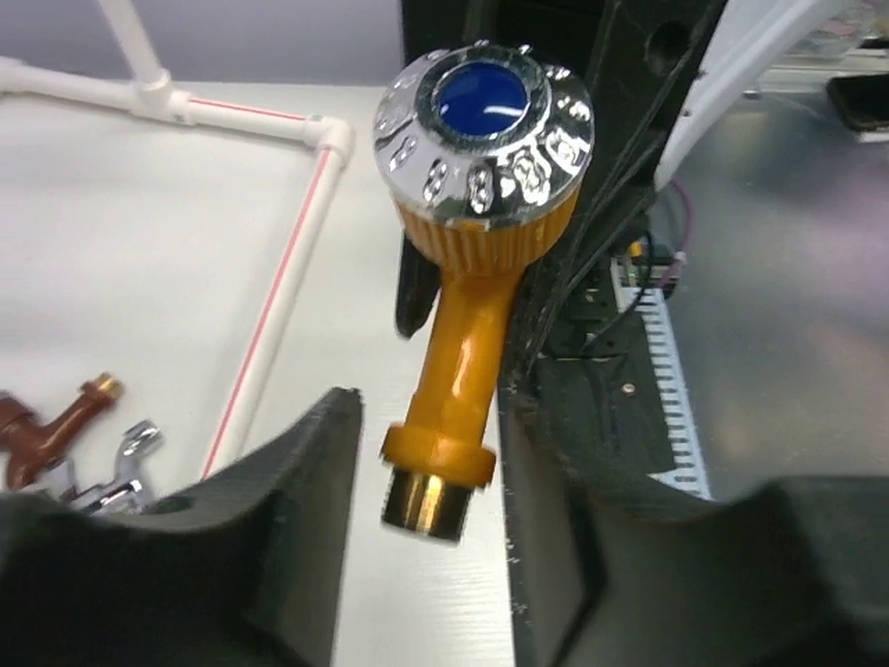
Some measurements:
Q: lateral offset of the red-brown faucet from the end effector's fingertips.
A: left 29.7 centimetres
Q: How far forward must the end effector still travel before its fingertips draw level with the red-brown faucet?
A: 11.3 centimetres
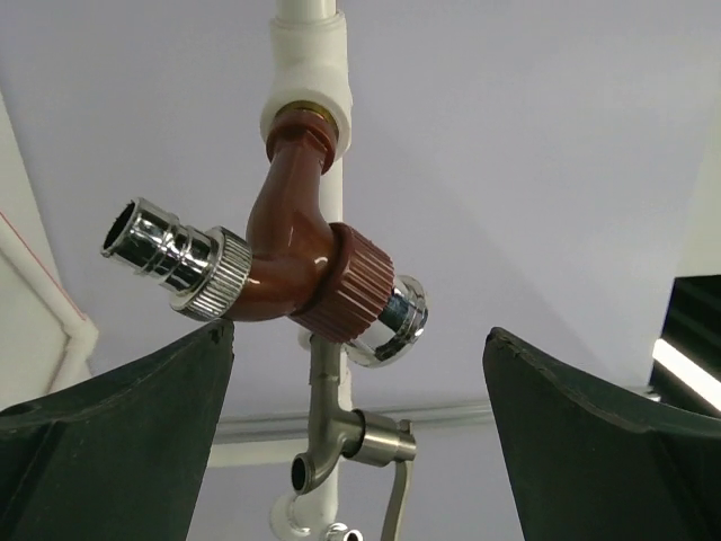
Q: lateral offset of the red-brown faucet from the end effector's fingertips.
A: left 1.6 centimetres
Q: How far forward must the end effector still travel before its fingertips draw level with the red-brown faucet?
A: 0.8 centimetres
